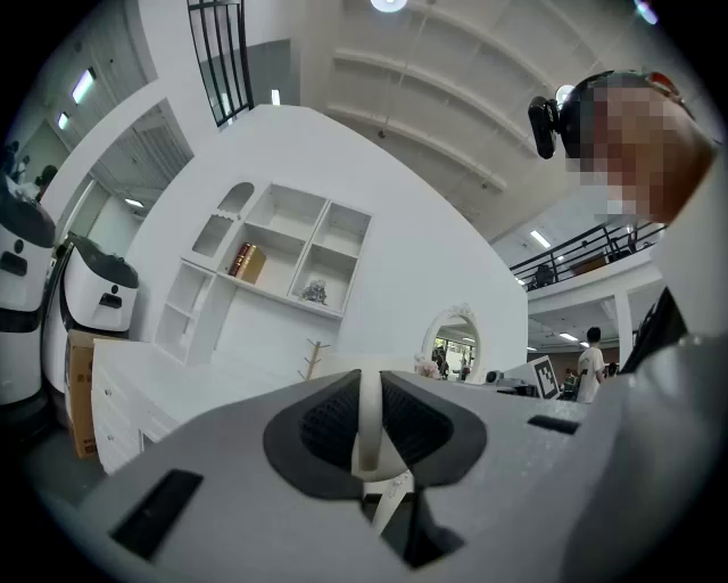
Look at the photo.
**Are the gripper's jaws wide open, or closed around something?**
Closed around something

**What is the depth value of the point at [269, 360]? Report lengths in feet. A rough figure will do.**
Around 3 feet

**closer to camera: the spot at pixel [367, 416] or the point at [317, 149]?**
The spot at pixel [367, 416]

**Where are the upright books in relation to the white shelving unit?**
The books are standing on a shelf inside the white unit.

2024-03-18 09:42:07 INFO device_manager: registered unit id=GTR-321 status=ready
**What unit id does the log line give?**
GTR-321

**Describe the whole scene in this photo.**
A gripper is in the foreground of a large, bright indoor space with white walls and a high ceiling. Behind it are a white shelving unit, an ornate mirror and white-and-black machines on the left. A person with a blurred face is close by on the right, and other people are in the background.

